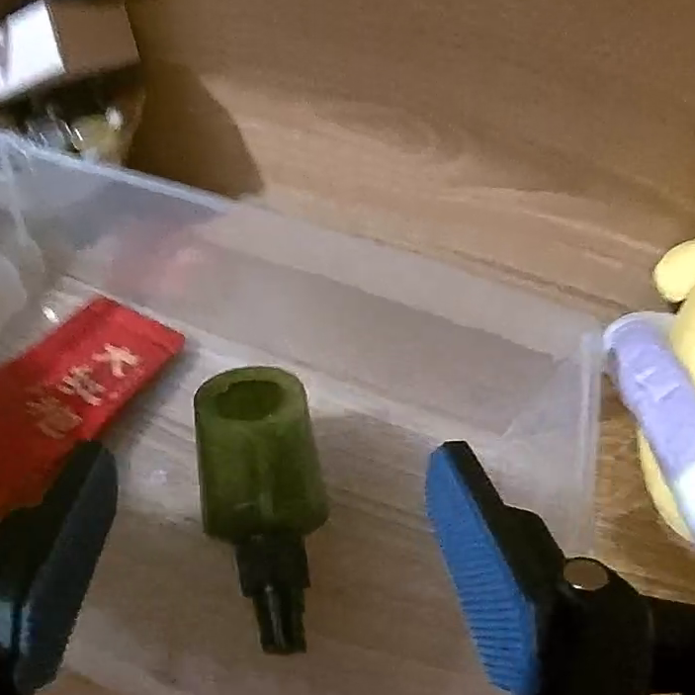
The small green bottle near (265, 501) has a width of 0.040 meters.
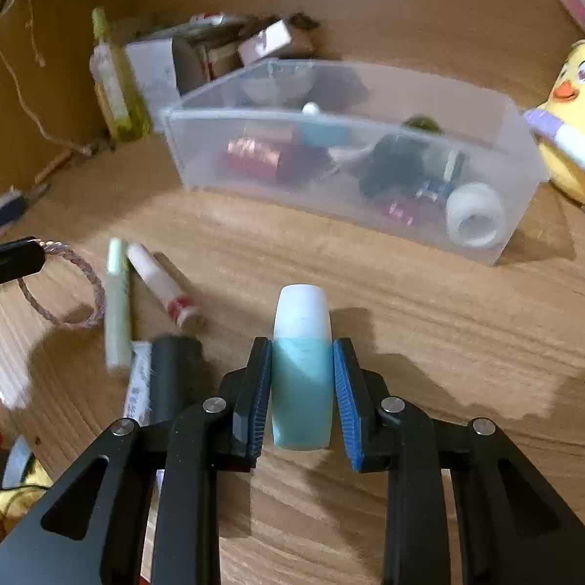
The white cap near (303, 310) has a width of 0.023 meters.
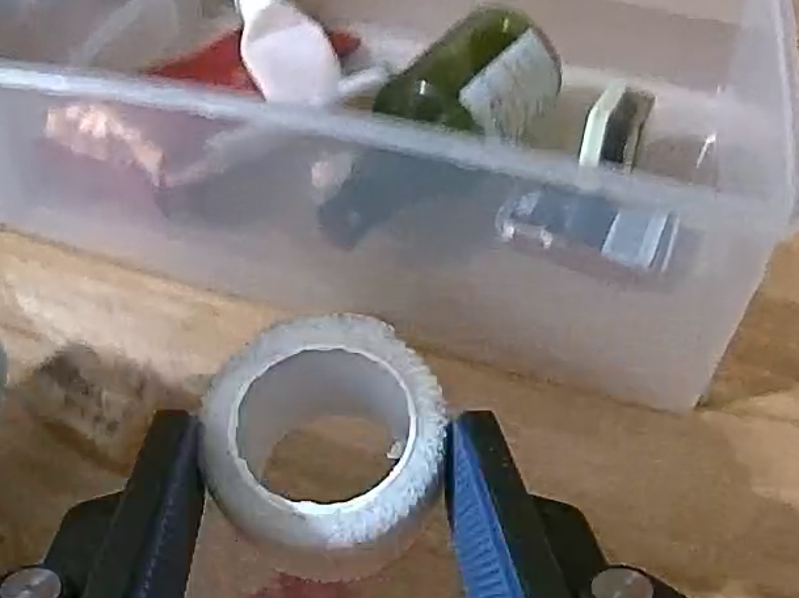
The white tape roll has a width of 0.038 meters.
